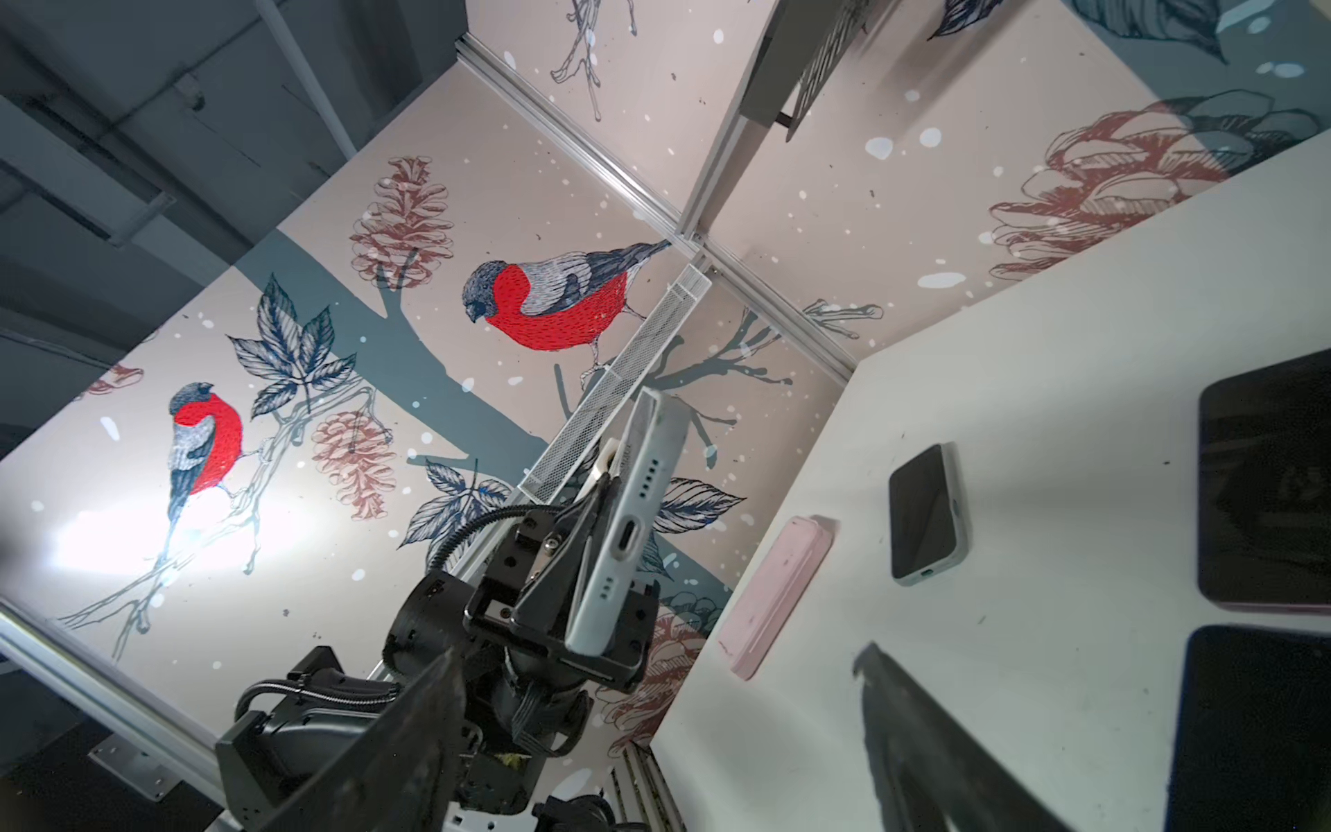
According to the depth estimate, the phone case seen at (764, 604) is 58.6 centimeters from the camera.
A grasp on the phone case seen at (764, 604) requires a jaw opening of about 6.8 centimeters.
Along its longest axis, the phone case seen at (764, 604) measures 19.4 centimeters.
